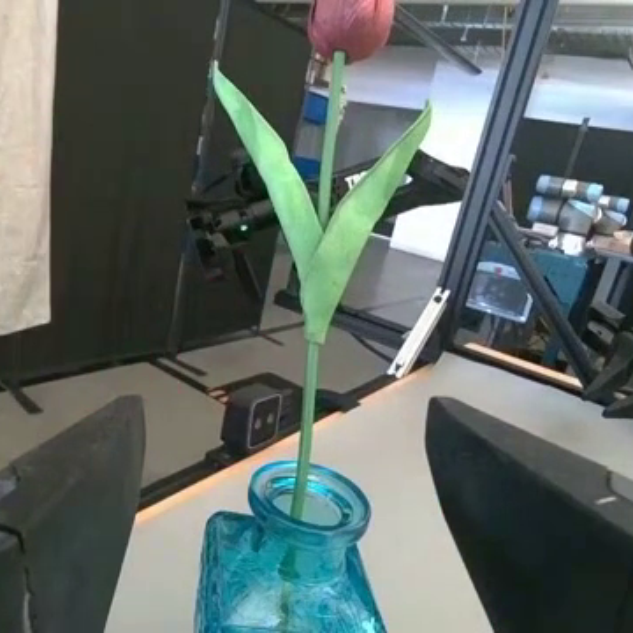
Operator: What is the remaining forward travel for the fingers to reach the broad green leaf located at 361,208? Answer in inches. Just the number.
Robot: 5.0
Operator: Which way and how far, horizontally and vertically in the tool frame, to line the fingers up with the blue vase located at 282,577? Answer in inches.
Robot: 0.2 right, 4.1 down
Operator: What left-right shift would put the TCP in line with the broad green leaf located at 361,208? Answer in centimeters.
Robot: 3.8 right
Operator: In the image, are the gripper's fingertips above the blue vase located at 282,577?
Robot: Yes
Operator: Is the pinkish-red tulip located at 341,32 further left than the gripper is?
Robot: No
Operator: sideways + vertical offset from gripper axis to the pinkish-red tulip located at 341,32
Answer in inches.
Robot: 1.2 right, 3.3 up
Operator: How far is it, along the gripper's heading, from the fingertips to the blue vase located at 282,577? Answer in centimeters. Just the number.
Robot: 6.4
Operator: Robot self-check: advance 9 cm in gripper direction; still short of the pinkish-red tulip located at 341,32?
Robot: Yes
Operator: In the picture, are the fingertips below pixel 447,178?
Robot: Yes
